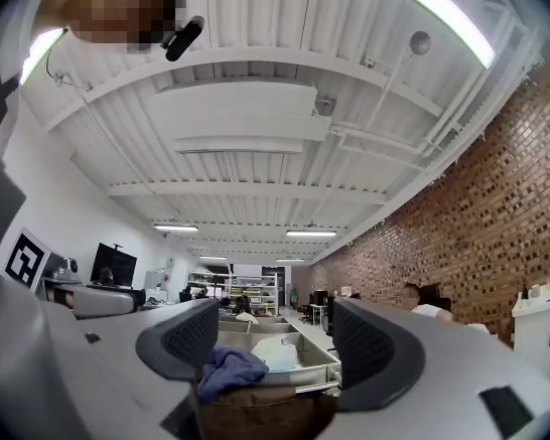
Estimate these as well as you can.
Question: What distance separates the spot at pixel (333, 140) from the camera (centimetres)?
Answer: around 173 centimetres

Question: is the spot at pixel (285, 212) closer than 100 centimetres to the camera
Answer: nope

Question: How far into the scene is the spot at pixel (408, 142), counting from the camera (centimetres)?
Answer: around 146 centimetres

